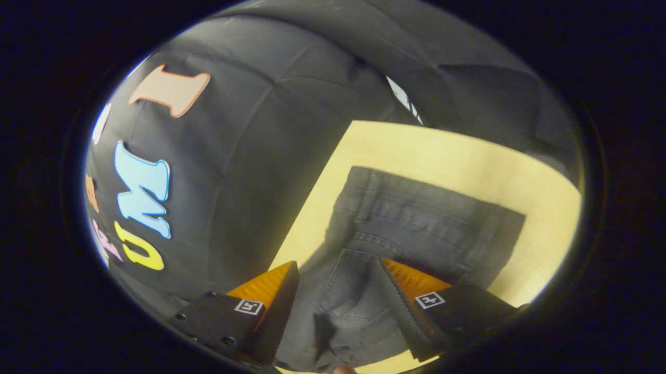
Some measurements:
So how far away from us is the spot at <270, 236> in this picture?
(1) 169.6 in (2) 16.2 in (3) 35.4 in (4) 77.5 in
2

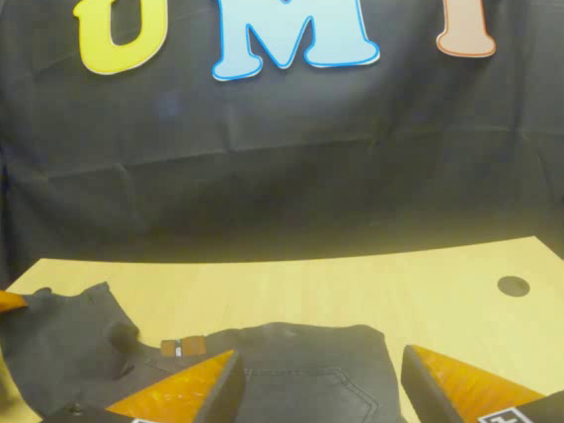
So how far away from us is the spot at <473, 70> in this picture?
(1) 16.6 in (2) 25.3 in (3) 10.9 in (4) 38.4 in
1

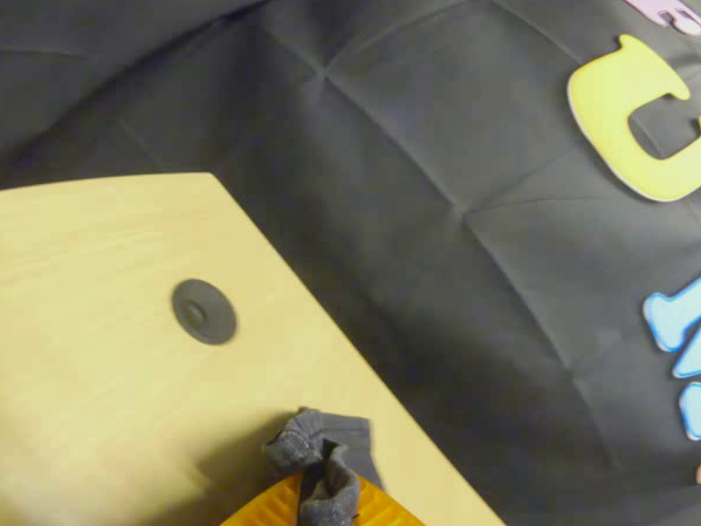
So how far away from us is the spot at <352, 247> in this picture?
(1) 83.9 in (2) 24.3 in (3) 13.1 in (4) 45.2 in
2

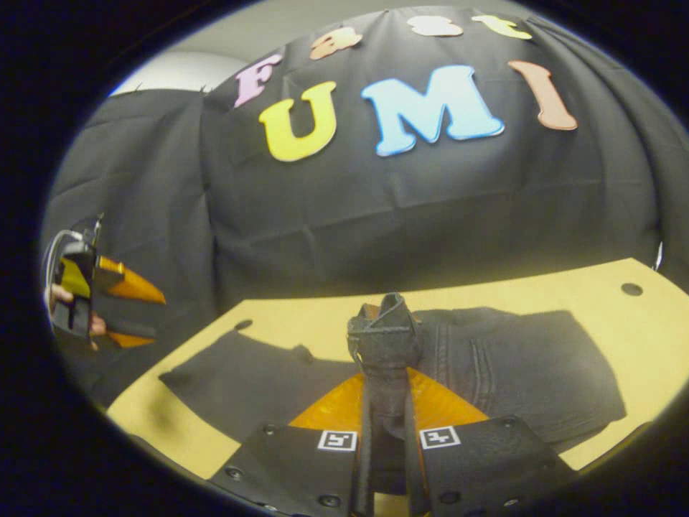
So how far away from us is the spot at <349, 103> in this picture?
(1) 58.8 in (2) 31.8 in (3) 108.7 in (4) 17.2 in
4

